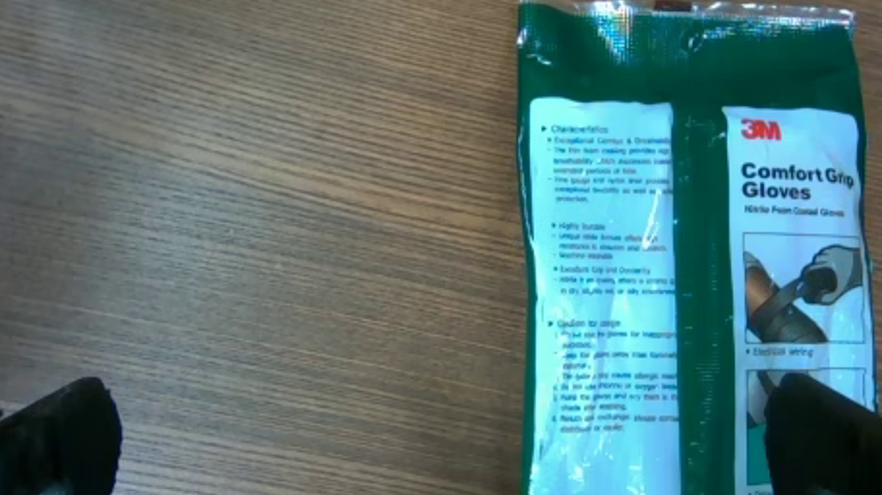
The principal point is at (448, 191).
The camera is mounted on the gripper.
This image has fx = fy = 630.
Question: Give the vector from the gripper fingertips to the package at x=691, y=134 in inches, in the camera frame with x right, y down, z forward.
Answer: (3.6, -2.2, 5.4)

